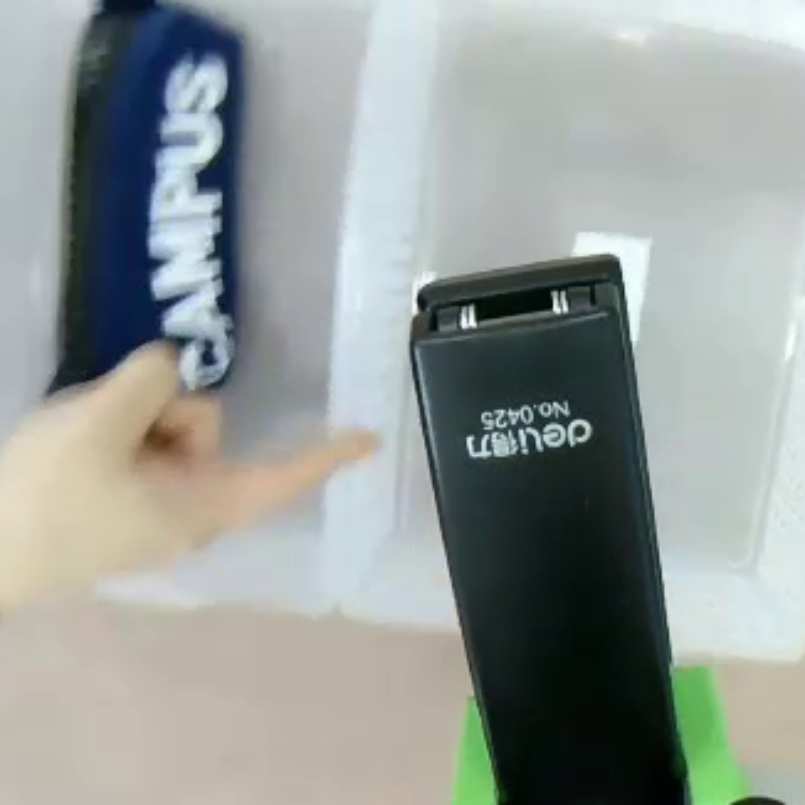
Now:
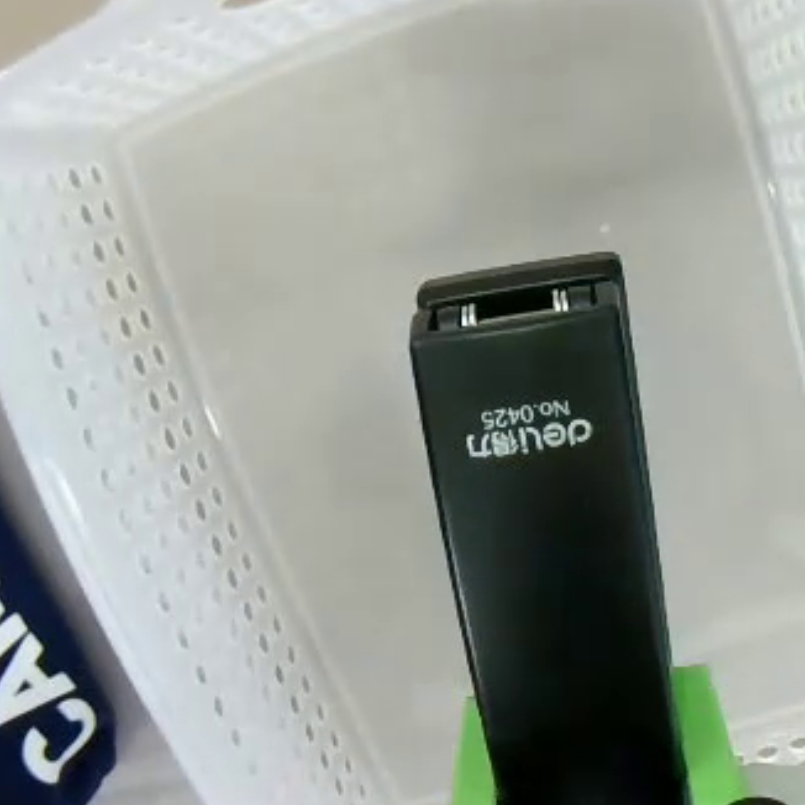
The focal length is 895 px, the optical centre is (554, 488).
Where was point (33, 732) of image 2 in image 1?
[192, 352]
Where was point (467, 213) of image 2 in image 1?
[641, 160]
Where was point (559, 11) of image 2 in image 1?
[744, 76]
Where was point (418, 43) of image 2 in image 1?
[660, 53]
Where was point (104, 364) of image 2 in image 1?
[398, 129]
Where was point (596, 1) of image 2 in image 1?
[767, 81]
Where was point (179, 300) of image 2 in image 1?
[443, 122]
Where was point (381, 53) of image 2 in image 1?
[637, 47]
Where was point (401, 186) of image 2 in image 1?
[611, 126]
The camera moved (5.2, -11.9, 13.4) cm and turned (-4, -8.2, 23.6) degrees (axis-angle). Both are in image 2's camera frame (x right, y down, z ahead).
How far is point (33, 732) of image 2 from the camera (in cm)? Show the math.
Match in image 1: (192, 352)
Lens distortion: too large to triangulate
Estimated depth ≈ 27.7 cm
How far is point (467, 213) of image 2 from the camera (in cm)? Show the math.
Match in image 1: (641, 160)
Lens distortion: too large to triangulate
Estimated depth ≈ 26.4 cm
